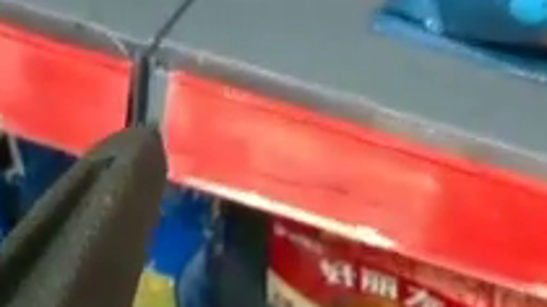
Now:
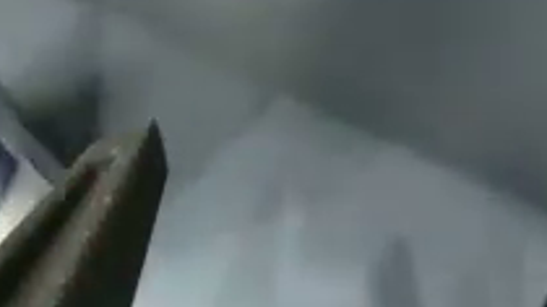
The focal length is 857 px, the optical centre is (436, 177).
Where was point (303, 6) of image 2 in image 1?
out of view
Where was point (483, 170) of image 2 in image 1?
out of view
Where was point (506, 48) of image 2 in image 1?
out of view
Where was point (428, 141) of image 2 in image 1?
out of view
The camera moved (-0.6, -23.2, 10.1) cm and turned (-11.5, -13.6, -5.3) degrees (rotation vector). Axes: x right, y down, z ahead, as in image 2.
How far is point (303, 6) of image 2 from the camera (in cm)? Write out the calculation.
Match in image 1: out of view, so can't triangulate
Estimated depth ≈ 29.7 cm
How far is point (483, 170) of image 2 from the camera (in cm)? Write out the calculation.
Match in image 1: out of view, so can't triangulate
Estimated depth ≈ 26.7 cm
